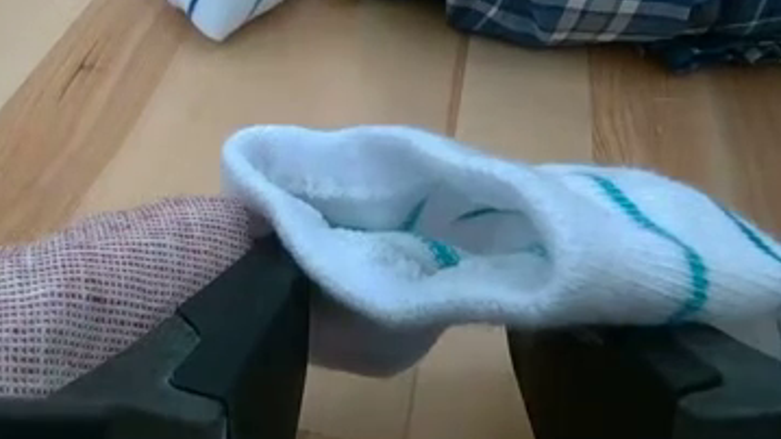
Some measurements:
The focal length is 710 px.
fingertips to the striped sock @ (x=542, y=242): 4 cm
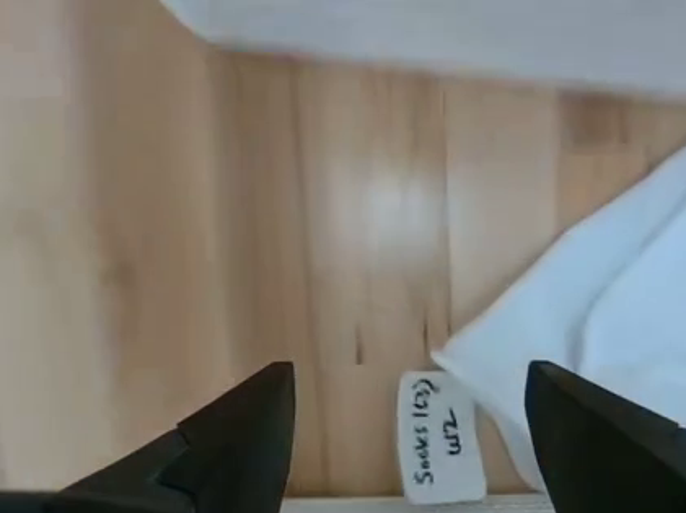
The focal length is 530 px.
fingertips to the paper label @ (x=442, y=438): 10 cm
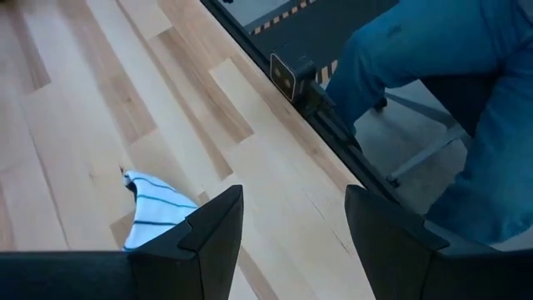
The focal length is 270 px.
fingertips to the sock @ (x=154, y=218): 16 cm
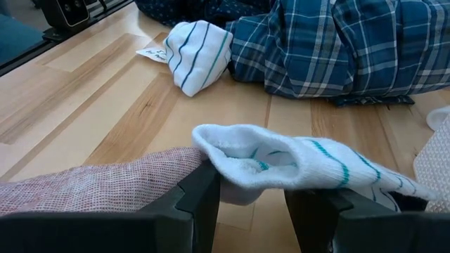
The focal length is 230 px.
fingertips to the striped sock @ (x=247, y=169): 2 cm
